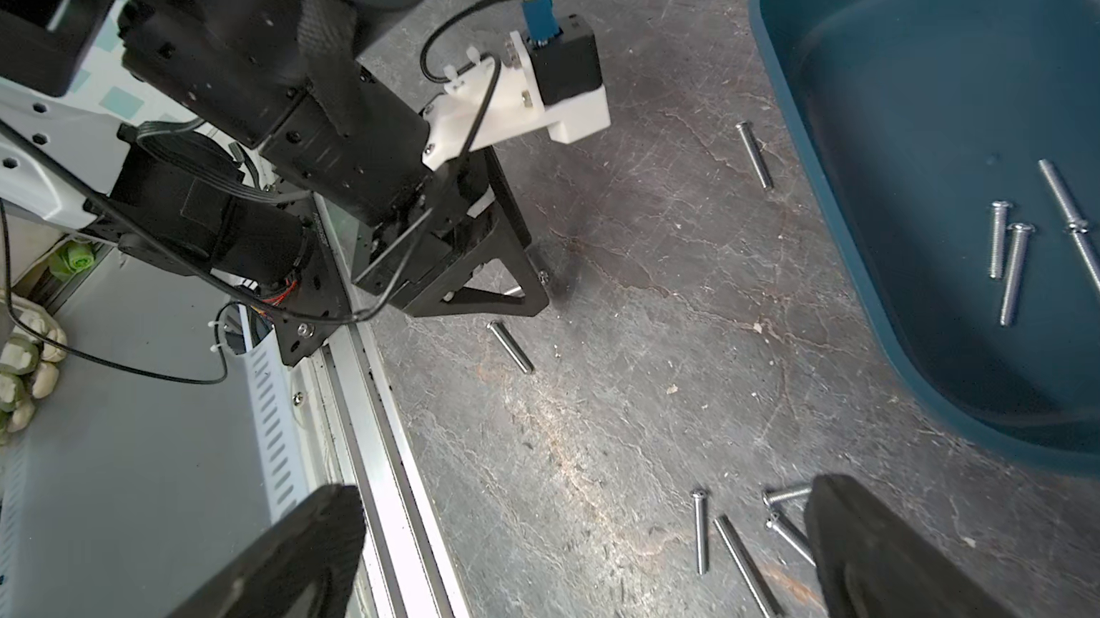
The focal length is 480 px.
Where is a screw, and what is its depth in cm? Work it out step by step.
Position in the image: (1020, 228)
Edge pixels: (999, 323), (1024, 224)
Apparent size = sqrt((1024 - 999)**2 + (323 - 224)**2) = 102 px
True size ~ 4.3 cm
Depth = focal length * true size / apparent size = 480 * 4.3 / 102 = 20.2 cm
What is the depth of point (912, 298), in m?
0.223
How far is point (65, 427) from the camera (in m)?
0.533
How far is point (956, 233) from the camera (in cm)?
22.4
